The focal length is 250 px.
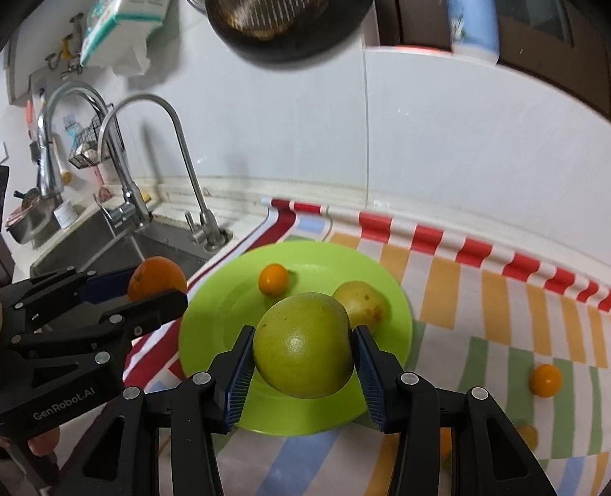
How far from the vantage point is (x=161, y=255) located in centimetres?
39.7

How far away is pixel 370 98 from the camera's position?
0.241m

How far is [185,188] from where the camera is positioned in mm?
490

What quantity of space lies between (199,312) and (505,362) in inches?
12.43

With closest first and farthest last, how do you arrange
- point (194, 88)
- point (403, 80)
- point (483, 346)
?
point (483, 346) → point (403, 80) → point (194, 88)

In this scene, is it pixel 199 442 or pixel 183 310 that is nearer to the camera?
pixel 199 442

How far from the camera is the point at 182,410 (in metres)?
0.055

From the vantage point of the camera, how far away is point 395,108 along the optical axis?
0.769 ft

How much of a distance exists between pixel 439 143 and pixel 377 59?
0.117 metres

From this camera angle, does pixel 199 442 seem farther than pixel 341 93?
No

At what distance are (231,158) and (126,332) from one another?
1.197 ft

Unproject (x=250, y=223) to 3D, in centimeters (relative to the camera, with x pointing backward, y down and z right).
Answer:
(-40.2, -4.0, -9.1)

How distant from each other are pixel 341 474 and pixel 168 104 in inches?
16.33

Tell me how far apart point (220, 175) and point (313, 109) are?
22.7cm

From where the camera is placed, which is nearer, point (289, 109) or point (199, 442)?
point (199, 442)

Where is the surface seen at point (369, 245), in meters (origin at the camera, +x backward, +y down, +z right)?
(-0.322, -0.004, 0.085)

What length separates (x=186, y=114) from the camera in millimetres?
374

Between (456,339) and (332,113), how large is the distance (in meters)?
0.287

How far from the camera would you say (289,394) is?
93mm

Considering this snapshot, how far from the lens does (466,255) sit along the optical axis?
267mm

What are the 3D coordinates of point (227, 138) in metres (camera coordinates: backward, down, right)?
(-0.371, -0.183, -0.128)

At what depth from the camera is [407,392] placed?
0.066 meters

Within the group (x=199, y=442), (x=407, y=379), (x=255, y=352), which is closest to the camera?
(x=199, y=442)
